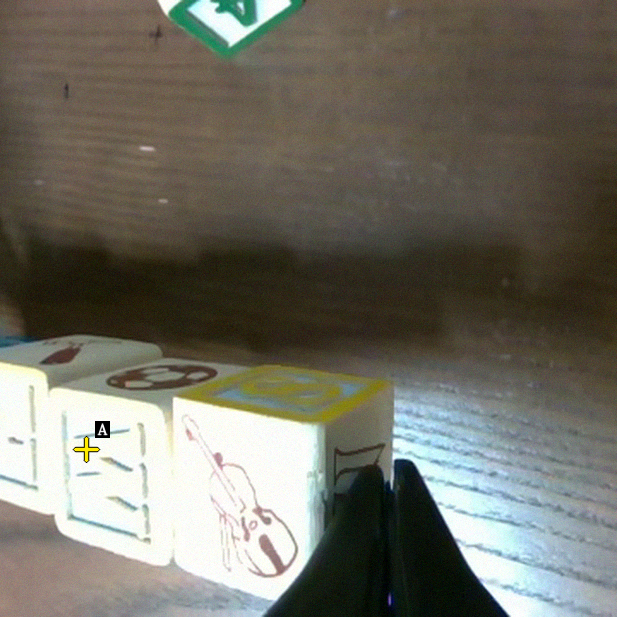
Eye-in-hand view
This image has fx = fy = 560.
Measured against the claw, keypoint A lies left.
